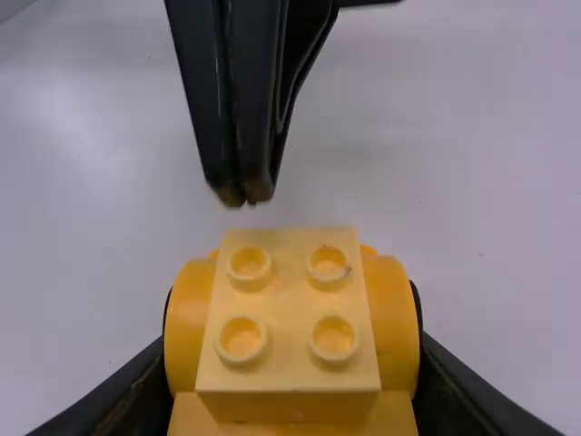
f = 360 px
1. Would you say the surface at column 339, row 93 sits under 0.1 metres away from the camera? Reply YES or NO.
NO
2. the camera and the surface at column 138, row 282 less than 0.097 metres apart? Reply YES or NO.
NO
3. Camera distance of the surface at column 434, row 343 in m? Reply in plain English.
Looking through the camera, the surface at column 434, row 343 is about 0.081 metres away.
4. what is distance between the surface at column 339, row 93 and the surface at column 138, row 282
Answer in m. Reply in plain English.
Between the surface at column 339, row 93 and the surface at column 138, row 282, the distance is 0.150 metres.
